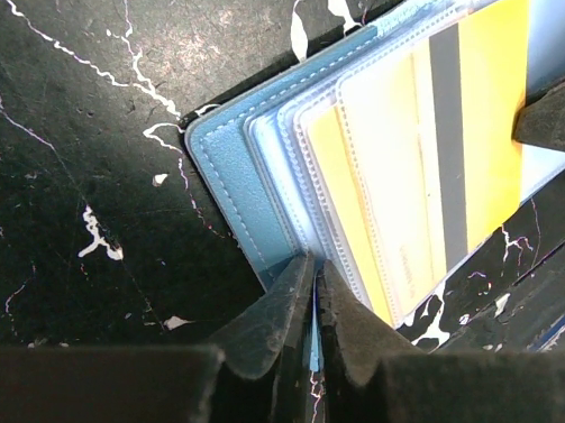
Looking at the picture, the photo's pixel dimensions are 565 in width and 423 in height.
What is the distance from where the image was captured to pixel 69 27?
0.097 metres

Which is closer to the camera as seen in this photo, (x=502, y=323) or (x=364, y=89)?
(x=364, y=89)

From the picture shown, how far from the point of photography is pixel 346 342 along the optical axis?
8.3cm

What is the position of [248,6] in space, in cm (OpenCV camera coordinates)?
(-0.8, -4.8, 11.3)

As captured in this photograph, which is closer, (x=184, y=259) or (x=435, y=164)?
(x=184, y=259)

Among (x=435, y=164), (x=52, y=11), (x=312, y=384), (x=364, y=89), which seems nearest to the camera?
(x=52, y=11)

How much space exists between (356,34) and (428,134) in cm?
3.8

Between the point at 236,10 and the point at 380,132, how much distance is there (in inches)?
1.98

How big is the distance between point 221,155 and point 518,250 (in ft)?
0.551

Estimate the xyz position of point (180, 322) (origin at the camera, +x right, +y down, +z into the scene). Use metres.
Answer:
(-0.028, 0.031, 0.138)

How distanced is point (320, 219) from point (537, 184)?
110 mm

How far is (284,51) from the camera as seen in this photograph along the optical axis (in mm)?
122

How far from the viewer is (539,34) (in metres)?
0.161

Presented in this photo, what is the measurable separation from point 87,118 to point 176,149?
0.021 metres

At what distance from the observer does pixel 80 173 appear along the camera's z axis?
4.29 inches

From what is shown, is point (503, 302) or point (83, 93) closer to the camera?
point (83, 93)

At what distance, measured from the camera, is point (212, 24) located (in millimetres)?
111

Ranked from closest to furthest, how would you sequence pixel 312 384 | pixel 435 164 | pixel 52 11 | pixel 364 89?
pixel 52 11
pixel 364 89
pixel 435 164
pixel 312 384

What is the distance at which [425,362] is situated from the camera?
33mm

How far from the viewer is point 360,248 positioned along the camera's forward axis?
5.78 inches

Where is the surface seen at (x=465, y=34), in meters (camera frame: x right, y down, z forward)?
(0.054, -0.052, 0.139)

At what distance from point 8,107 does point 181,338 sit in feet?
0.246

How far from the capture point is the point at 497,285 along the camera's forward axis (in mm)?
226
